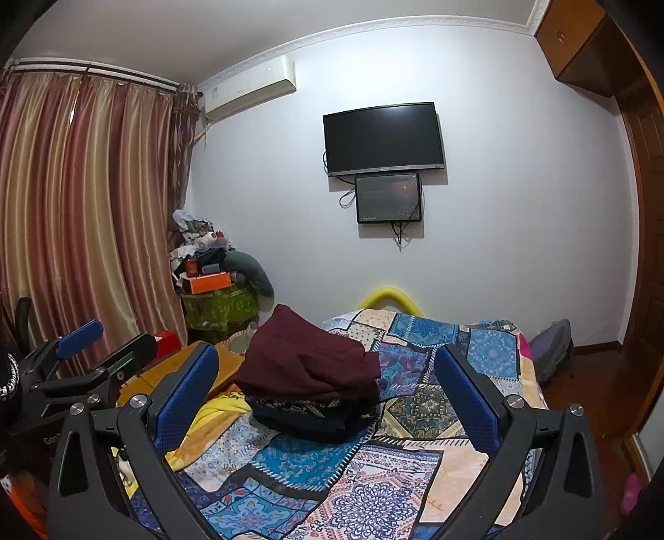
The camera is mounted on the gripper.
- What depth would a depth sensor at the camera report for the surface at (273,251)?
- Close to 73.9 inches.
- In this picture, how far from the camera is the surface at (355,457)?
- 15.8 inches or so.
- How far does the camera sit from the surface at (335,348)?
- 21.3 inches or so.
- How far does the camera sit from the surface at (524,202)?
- Close to 46.6 inches.
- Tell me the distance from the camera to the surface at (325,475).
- Looks like 14.6 inches.
